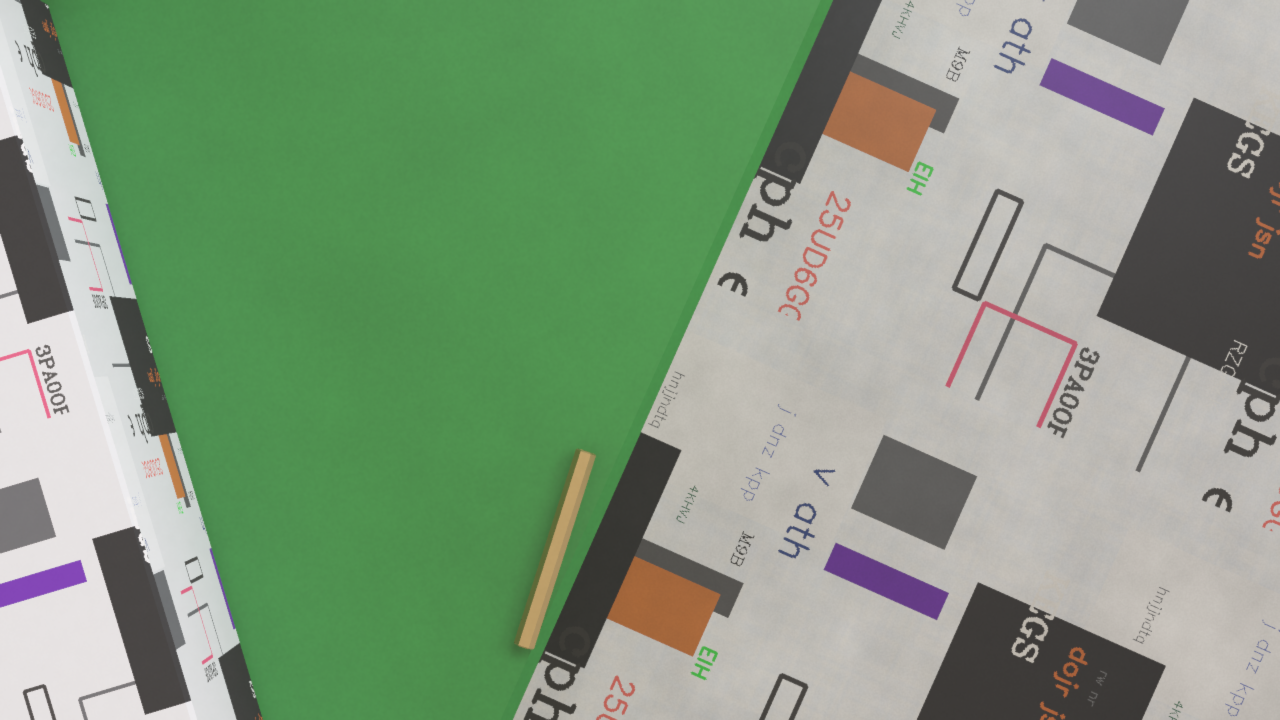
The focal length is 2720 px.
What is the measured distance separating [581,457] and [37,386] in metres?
0.098

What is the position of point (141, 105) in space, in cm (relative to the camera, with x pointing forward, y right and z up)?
(46.8, -8.6, 4.4)

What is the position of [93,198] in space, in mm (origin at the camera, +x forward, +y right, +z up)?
(455, -92, 27)

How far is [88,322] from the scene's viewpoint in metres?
0.420

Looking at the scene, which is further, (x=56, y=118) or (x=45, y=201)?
(x=56, y=118)

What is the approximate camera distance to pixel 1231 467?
46.71 inches

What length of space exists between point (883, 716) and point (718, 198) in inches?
29.44

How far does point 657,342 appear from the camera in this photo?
468 mm

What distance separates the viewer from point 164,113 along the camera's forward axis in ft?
1.534

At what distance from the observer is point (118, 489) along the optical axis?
0.411 metres

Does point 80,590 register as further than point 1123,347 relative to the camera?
No

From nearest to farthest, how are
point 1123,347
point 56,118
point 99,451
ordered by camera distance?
point 99,451, point 56,118, point 1123,347

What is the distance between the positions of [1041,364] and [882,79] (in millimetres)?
142

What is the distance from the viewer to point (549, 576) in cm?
46.5

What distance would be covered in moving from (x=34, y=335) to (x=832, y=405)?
31.32 inches

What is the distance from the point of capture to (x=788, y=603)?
46.71 inches

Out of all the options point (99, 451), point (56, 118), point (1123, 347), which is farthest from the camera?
point (1123, 347)

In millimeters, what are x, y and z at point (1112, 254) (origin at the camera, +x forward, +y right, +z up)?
(1186, 206, 46)

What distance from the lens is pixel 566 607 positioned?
1187 mm

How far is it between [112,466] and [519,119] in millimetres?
100

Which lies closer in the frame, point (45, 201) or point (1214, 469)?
point (45, 201)

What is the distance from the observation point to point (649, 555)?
46.71 inches

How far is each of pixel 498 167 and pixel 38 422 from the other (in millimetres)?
97
